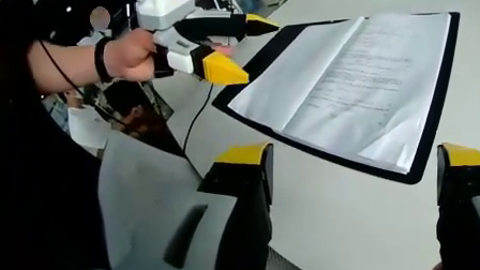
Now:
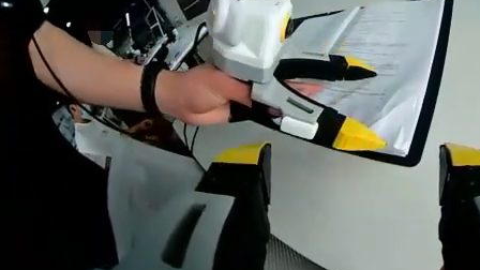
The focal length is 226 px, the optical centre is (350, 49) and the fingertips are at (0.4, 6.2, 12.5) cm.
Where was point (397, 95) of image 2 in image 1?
[401, 112]
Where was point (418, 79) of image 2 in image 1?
[422, 97]
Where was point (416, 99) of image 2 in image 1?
[419, 117]
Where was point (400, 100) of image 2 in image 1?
[403, 117]
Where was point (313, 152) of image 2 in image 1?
[314, 164]
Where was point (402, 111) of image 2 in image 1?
[405, 129]
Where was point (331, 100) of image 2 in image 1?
[333, 112]
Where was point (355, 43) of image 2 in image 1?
[358, 55]
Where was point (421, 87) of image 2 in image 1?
[425, 105]
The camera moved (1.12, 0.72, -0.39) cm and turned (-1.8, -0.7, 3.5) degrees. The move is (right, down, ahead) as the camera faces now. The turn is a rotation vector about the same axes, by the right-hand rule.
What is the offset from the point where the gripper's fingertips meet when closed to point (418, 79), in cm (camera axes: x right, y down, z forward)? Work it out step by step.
In image 1: (422, 97)
Lens distortion: small
With the camera's turn undone = (422, 97) rotated by (1.8, 0.7, -3.5) degrees = (427, 85)
Parallax in x = 427 - 418 = 9 px, too small to triangulate
Depth by eye ≈ 26.5 cm
Right of the camera ≈ 8.2 cm
Down from the camera ≈ 3.6 cm
From the fingertips = (right, down, depth) - fingertips = (8.2, 3.6, 26.5) - (0.4, 6.2, 12.5) = (7.8, -2.6, 14.0) cm
Is that point where the fingertips would close? no
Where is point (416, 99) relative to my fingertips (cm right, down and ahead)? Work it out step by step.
In image 1: (419, 117)
Lens distortion: small
With the camera's turn undone = (419, 117) rotated by (1.8, 0.7, -3.5) degrees = (425, 105)
Parallax in x = 425 - 416 = 9 px, too small to triangulate
Depth by eye ≈ 24.5 cm
Right of the camera ≈ 7.4 cm
Down from the camera ≈ 5.6 cm
From the fingertips = (right, down, depth) - fingertips = (7.4, 5.6, 24.5) - (0.4, 6.2, 12.5) = (7.0, -0.6, 12.0) cm
Is that point where the fingertips would close? no
